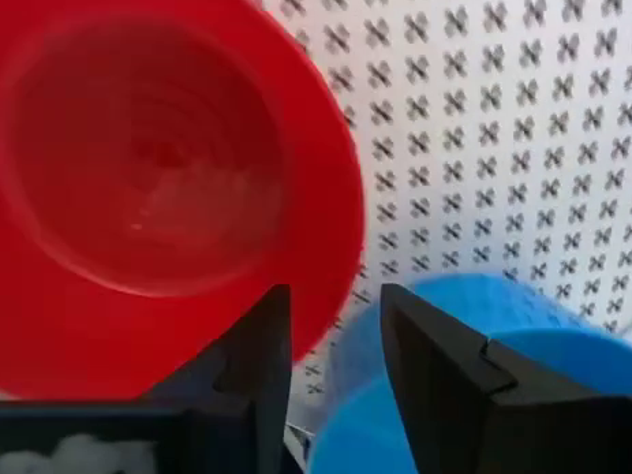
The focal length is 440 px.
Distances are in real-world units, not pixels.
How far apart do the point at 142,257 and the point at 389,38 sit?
109mm

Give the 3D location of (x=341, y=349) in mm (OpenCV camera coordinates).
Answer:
(10, 43, 171)

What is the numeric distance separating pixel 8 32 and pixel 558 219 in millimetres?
184

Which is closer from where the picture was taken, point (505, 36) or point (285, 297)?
point (285, 297)

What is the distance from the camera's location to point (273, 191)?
0.14 metres

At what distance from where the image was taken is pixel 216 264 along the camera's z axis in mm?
157

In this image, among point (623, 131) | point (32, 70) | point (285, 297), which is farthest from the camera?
point (623, 131)

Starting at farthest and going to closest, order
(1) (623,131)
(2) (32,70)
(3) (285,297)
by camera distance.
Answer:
(1) (623,131), (2) (32,70), (3) (285,297)

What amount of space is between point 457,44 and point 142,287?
13.2 centimetres

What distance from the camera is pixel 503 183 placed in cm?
15.4

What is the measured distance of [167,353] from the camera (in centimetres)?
15.4

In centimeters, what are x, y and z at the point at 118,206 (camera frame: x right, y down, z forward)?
(-6.7, -1.0, 14.8)

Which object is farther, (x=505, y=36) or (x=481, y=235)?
(x=481, y=235)

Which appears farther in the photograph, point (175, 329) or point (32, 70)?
point (175, 329)

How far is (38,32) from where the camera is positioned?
118 millimetres

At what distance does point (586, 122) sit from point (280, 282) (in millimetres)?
112

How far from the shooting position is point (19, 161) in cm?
13.9

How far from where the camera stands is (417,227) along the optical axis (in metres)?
0.16

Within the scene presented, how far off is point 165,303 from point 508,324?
0.374ft

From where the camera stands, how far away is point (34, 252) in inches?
5.92

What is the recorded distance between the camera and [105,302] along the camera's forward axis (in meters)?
0.16

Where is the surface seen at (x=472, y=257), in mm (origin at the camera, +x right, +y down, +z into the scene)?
(59, 8, 168)

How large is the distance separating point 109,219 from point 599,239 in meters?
0.18
